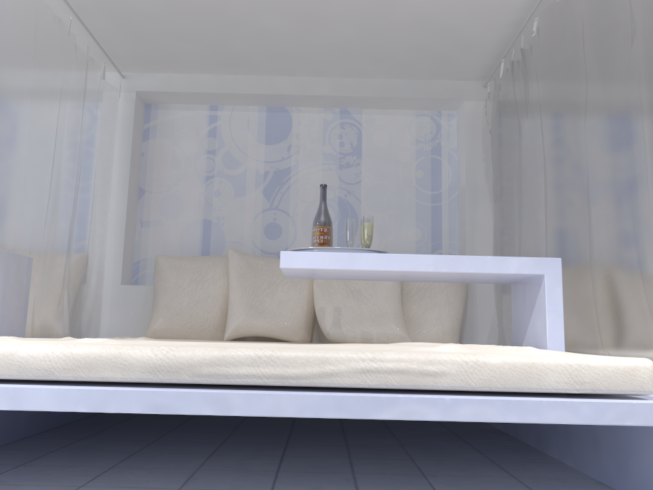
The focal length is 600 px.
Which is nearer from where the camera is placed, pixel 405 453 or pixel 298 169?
pixel 405 453

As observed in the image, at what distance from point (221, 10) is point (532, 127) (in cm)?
160

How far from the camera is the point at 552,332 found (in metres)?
2.24

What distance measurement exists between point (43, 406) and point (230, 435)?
4.33ft

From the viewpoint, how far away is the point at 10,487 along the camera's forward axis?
1664mm

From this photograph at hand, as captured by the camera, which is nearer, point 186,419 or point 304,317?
point 186,419

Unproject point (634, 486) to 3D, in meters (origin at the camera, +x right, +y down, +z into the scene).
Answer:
(0.87, 0.69, 1.72)

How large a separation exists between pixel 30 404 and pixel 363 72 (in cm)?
275

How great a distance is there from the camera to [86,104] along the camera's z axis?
10.2 feet

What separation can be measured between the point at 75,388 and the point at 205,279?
1.94m

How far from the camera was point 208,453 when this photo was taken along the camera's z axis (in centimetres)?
222

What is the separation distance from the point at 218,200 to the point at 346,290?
3.44 feet

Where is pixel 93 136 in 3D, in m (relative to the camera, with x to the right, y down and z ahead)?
(-1.24, -0.58, 3.18)

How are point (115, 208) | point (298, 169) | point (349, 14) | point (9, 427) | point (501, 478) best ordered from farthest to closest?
point (298, 169) → point (115, 208) → point (349, 14) → point (9, 427) → point (501, 478)

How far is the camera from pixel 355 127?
383cm

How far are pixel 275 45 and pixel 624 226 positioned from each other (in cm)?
209

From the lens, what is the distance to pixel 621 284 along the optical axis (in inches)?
76.5

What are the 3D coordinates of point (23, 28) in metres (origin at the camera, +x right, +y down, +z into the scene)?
(-1.22, -0.87, 2.41)

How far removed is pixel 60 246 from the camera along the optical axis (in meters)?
2.82

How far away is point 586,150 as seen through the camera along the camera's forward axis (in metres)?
2.31

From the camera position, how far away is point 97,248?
10.9ft

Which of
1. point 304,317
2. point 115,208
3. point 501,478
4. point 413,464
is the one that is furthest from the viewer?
point 115,208

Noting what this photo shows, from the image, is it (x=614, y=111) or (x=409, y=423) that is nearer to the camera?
(x=614, y=111)
